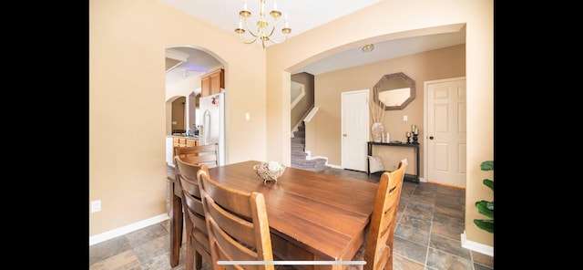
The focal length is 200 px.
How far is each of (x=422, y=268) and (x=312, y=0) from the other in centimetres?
259

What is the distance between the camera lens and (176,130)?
6.34 metres

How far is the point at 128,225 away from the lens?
194 cm

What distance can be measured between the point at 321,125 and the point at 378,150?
1429 millimetres

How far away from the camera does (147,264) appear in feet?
4.89

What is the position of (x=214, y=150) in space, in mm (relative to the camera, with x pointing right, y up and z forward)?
(-797, -165, 2109)

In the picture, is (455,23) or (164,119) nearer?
(455,23)

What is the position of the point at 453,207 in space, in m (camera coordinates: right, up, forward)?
(1.99, -0.89, 2.50)

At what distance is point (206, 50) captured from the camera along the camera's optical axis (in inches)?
103

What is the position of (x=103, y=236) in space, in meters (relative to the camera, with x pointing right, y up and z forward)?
(-1.67, -0.90, 1.80)

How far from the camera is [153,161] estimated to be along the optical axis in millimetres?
2137

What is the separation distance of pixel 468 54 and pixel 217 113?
3306 mm

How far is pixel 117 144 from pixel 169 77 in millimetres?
3664

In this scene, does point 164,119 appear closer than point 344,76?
Yes

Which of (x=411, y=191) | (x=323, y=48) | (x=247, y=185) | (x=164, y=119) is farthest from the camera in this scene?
(x=411, y=191)

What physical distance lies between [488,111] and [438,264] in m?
1.24

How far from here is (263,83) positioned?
3.34 m

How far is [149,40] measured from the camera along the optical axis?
2094 millimetres

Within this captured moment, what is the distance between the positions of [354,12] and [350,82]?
7.14 ft

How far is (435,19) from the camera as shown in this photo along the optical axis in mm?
1845

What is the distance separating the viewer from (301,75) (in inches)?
217

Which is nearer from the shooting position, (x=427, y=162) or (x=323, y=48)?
(x=323, y=48)

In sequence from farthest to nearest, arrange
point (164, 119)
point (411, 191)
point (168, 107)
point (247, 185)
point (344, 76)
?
point (168, 107), point (344, 76), point (411, 191), point (164, 119), point (247, 185)
